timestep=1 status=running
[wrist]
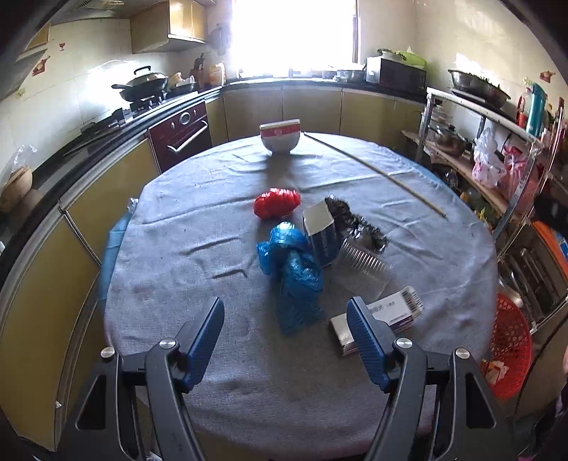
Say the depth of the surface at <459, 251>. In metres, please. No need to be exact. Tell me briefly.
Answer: 0.32 m or so.
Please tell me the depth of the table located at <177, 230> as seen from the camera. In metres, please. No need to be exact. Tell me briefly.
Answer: 0.38 m or so.
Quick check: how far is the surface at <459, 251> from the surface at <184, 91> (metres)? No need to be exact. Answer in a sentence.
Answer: That's roughly 1.98 m.
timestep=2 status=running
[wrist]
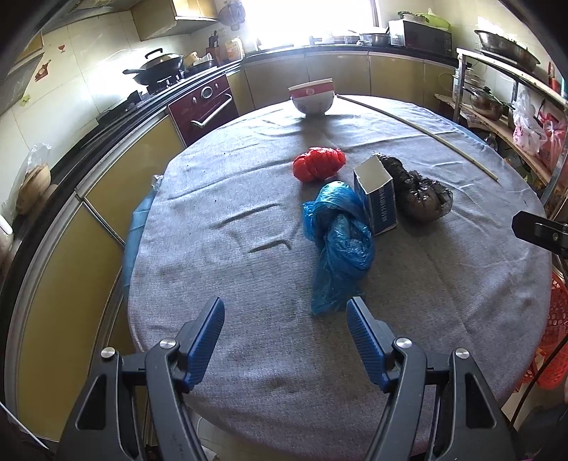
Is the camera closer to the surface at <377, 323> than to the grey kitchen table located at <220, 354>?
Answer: Yep
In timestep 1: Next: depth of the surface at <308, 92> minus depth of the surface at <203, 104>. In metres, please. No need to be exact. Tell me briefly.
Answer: 0.30 m behind.
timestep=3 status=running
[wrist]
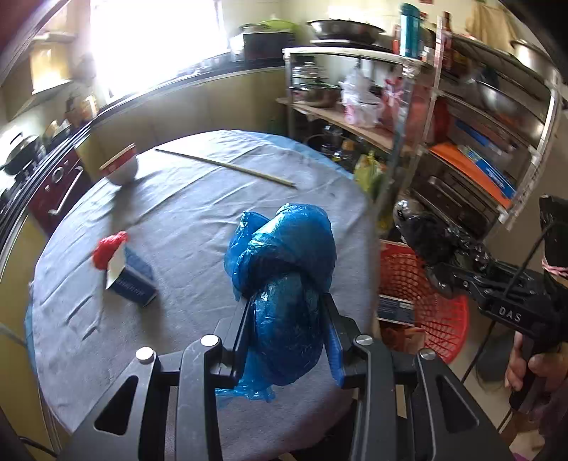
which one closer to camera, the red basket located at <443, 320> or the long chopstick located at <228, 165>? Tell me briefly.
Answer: Looks like the red basket.
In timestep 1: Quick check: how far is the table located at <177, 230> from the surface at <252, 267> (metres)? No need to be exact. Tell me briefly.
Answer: Close to 0.18 m.
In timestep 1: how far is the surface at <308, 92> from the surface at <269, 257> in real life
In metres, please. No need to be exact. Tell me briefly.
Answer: 1.51 m or so.
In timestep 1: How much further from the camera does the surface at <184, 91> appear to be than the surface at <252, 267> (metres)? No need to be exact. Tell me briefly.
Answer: 1.00 m behind.
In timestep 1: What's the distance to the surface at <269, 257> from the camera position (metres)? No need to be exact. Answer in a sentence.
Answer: I'd estimate 0.26 m.
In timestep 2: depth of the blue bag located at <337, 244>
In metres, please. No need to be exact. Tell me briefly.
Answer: Somewhere near 0.19 m.
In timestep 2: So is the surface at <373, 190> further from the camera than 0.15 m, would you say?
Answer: Yep
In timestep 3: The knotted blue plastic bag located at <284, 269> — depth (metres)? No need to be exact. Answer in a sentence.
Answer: The depth is 0.11 m.
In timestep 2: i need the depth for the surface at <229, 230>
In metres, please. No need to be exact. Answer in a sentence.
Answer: That's 0.30 m.
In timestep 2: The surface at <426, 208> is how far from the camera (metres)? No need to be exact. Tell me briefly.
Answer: Around 0.21 m.
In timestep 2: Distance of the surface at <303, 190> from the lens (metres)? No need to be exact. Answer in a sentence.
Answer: The camera is 0.32 m from the surface at <303, 190>.
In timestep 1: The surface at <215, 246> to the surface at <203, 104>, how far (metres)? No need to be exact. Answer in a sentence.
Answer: I get 1.06 m.
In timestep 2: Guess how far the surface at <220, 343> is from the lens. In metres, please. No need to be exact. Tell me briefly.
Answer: 0.20 m.
